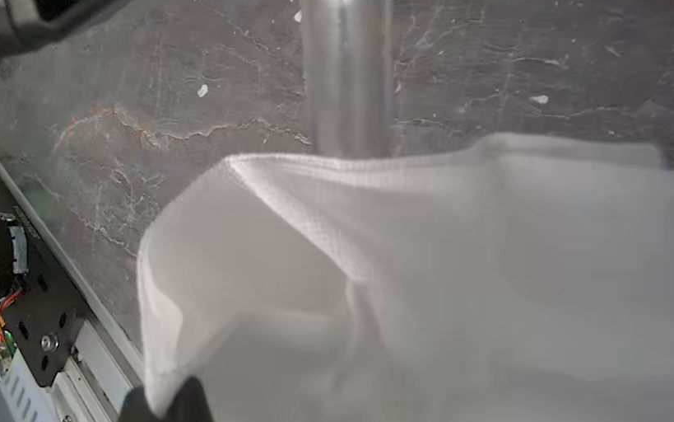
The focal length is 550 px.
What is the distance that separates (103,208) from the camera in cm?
36.2

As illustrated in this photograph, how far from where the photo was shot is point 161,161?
33.8 cm

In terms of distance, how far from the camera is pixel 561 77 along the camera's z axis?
243mm

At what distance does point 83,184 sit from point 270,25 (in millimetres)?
182

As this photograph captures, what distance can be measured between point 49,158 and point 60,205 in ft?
0.13

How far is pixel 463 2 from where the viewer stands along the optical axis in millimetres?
258

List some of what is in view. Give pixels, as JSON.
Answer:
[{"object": "blue-capped test tube", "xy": [345, 46]}]

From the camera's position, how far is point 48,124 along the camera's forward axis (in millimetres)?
399

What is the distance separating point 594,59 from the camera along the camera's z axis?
0.782 ft

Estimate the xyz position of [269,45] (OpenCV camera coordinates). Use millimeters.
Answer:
(-37, -85, 304)

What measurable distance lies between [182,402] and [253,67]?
25.0 centimetres

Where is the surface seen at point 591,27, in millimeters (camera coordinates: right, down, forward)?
(89, -66, 238)

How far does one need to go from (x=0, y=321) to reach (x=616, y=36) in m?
0.43

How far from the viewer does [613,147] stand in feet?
0.77

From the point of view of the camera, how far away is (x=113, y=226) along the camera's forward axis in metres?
0.36
